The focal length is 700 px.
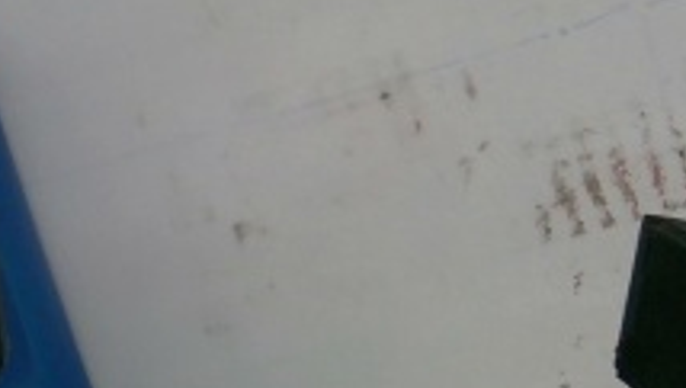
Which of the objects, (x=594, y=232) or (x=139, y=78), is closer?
(x=139, y=78)

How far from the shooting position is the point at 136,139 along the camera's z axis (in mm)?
265

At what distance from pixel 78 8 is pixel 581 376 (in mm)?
244

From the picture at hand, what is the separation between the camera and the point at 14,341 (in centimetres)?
21.9

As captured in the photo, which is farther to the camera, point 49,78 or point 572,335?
point 572,335

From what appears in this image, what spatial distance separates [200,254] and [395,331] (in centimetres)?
8.3

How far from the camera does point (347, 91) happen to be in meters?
0.269

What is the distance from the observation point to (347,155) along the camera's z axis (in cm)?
27.2

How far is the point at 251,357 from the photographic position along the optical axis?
0.279 m

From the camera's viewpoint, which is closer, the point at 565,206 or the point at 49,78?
the point at 49,78

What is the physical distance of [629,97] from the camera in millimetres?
278

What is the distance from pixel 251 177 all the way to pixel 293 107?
3.2cm

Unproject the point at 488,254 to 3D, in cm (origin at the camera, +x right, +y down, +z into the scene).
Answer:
(5.5, 2.4, 28.1)

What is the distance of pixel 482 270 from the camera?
282mm

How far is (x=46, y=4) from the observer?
0.256 m

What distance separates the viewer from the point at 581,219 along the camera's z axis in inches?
11.12

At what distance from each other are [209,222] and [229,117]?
0.139 ft

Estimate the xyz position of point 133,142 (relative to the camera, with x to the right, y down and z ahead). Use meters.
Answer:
(-0.083, -0.020, 0.265)

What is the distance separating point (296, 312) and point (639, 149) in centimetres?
14.4

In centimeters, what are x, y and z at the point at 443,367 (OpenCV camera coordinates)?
(3.9, 6.9, 28.6)

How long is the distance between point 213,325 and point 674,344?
20.8 cm
